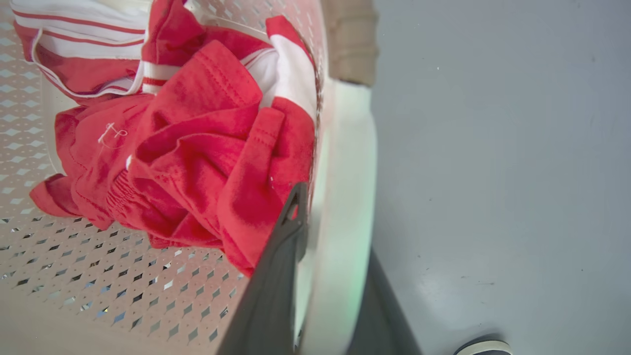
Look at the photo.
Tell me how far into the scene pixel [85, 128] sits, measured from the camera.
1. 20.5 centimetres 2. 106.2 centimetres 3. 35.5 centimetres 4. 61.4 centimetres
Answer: 1. 20.5 centimetres
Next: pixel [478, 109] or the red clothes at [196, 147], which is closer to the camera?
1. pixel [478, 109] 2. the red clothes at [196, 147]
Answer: 2. the red clothes at [196, 147]
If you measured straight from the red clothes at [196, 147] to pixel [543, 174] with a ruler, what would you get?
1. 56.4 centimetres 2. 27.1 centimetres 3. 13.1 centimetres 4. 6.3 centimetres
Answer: 1. 56.4 centimetres
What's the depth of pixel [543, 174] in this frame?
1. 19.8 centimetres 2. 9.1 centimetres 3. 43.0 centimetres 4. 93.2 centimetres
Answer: 3. 43.0 centimetres
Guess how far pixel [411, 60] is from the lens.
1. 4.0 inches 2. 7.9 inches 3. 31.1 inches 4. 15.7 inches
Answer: 4. 15.7 inches
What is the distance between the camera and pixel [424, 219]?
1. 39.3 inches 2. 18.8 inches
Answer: 2. 18.8 inches
